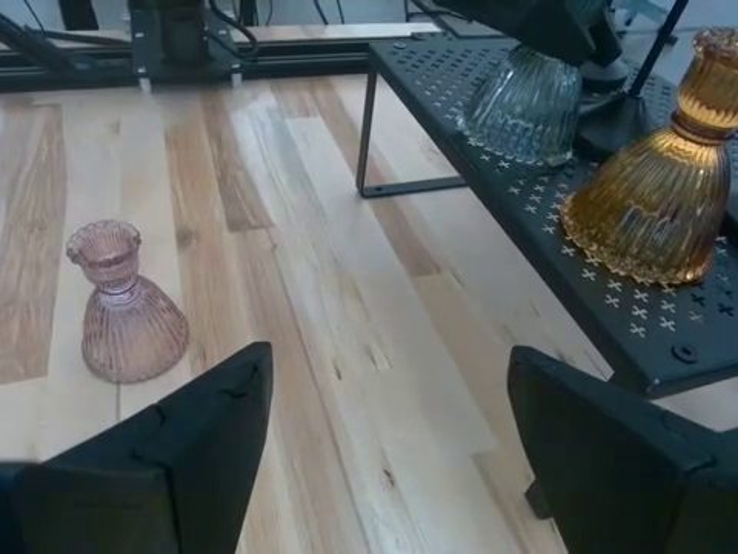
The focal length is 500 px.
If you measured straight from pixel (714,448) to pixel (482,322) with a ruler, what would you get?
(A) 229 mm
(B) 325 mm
B

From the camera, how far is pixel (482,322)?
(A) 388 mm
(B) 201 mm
A

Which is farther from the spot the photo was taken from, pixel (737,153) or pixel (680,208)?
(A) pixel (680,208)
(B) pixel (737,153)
B

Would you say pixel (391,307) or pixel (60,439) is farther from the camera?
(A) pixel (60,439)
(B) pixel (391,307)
B

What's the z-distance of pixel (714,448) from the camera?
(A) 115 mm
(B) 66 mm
B

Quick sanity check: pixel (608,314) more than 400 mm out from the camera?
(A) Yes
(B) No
B

